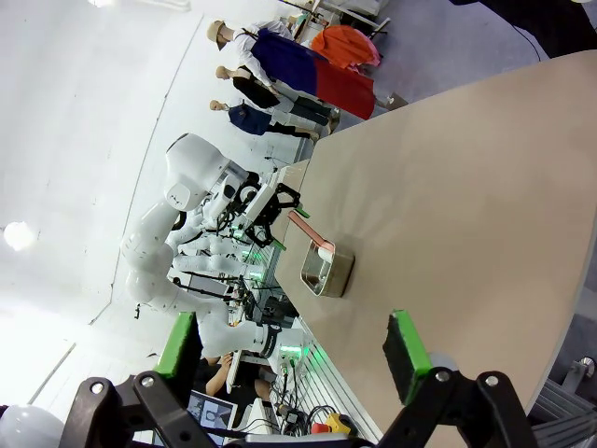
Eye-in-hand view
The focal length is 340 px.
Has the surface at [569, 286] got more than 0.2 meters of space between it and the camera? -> yep
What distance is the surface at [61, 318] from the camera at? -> The distance from the camera to the surface at [61, 318] is 3.69 meters.
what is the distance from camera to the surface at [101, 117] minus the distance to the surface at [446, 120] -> The offset in depth of the surface at [101, 117] relative to the surface at [446, 120] is 3.51 meters.
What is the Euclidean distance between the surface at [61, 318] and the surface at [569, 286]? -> The 3D distance between the surface at [61, 318] and the surface at [569, 286] comes to 5.08 meters.
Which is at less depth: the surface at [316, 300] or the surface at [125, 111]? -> Measured from the camera, the closer of the surface at [316, 300] and the surface at [125, 111] is the surface at [316, 300].
